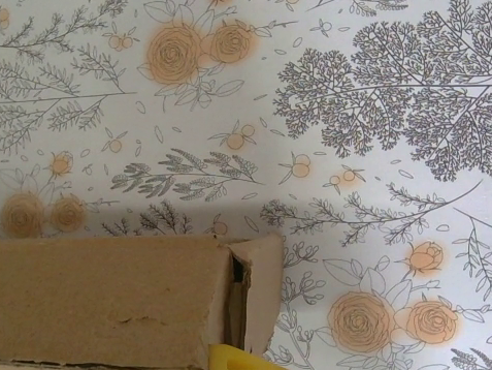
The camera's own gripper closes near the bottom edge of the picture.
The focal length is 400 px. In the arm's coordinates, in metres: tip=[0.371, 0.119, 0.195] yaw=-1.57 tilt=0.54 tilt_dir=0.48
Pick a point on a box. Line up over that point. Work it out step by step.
Box: pixel (24, 326)
Where the gripper would land: (276, 275)
Gap right in the picture ≈ -0.041 m
Gap up in the picture ≈ 0.010 m, ignoring height (the point only appears below the landing spot because of the viewpoint)
Picture right, in the arm's axes = (cos(yaw), sin(yaw)) = (cos(-1.57), sin(-1.57)) = (0.001, -1.000)
Picture up, in the arm's axes = (-sin(yaw), cos(yaw)) = (1.000, 0.001)
Move = gap right × picture right + gap up × picture up = -0.041 × (0.001, -1.000) + 0.010 × (1.000, 0.001) = (0.010, 0.041) m
New position = tip + move = (0.371, 0.119) + (0.010, 0.041) = (0.381, 0.160) m
Length of the move = √(0.010² + 0.041²) = 0.042 m
Lined up to begin with (within 0.02 m)? 0.042 ≥ 0.02, so no
